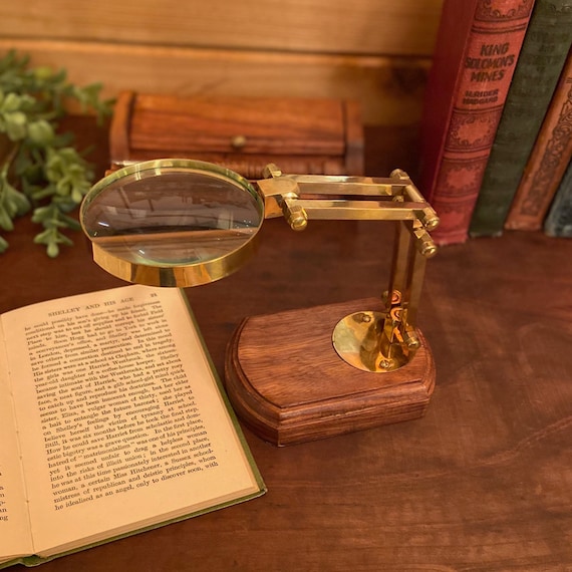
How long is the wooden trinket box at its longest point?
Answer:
20.6 cm.
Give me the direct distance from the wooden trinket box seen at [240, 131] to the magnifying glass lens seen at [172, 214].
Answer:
22.9 cm.
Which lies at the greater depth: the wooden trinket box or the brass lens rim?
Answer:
The wooden trinket box.
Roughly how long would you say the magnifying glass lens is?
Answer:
11.0 cm.
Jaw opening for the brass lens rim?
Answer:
10.2 cm.
